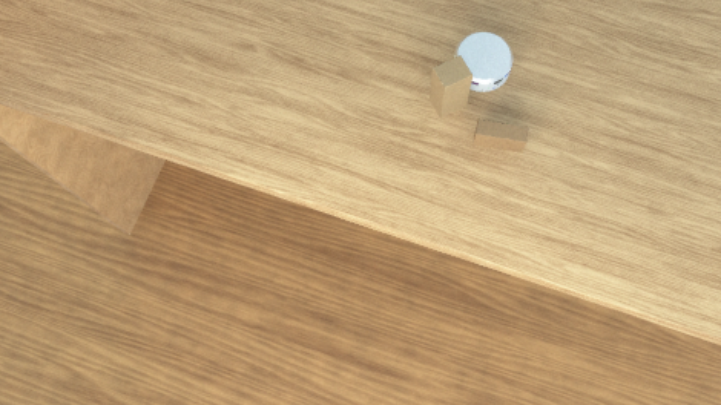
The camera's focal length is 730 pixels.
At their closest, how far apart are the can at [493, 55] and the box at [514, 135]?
6.0 centimeters.
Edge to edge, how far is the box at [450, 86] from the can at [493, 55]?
1.0 centimeters.
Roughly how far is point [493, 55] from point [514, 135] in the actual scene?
12.9 centimeters.
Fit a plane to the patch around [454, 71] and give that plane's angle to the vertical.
89°.
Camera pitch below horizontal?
72°.
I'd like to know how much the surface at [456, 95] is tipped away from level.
90°.
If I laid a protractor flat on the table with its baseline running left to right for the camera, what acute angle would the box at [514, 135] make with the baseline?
11°.
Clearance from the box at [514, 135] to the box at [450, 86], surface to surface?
3.9 centimeters.
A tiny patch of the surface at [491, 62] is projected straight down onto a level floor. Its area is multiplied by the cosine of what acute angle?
0°.
